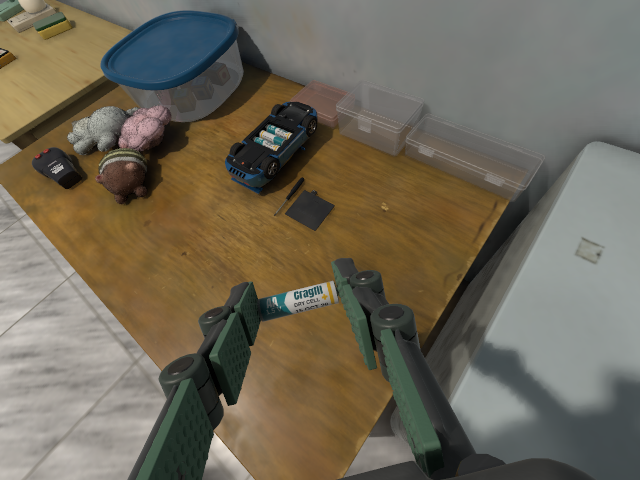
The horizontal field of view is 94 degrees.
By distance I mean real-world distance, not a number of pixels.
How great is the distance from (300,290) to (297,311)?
0.041 feet

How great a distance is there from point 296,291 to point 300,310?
0.012 metres

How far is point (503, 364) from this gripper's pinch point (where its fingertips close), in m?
0.197

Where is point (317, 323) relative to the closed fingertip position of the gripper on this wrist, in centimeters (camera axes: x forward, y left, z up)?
(19.6, -1.0, -6.6)

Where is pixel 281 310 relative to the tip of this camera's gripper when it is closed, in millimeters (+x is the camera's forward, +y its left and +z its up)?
(12, 10, -7)

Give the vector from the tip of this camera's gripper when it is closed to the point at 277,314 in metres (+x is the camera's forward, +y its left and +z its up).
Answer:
(0.012, 0.012, -0.009)

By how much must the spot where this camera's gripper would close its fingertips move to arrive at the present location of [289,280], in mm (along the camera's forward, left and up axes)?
(229, 27, -18)

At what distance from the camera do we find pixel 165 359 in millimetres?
364

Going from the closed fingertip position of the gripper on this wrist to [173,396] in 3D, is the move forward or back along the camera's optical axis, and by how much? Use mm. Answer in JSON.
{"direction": "back", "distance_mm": 72}

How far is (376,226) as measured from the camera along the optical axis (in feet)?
1.377

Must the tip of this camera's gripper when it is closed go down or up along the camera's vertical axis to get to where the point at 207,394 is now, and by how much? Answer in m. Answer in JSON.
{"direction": "down", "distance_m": 0.020}

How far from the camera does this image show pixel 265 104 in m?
0.590

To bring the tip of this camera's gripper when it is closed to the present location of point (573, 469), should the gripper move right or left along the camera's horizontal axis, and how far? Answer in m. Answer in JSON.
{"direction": "right", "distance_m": 0.044}

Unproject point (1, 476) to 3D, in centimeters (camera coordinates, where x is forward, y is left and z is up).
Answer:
(68.0, 72.8, -54.0)

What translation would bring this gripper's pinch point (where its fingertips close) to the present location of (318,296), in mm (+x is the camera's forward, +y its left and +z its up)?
(12, -12, 2)

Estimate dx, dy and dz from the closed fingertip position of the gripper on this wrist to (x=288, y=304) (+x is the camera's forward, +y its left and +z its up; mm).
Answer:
(11, 6, -3)

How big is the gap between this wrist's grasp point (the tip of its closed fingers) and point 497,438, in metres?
0.194

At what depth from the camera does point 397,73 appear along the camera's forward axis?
459 millimetres

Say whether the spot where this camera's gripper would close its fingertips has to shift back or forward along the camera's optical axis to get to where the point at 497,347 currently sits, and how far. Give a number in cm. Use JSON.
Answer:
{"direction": "forward", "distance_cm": 8.8}

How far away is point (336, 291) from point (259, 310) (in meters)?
0.047
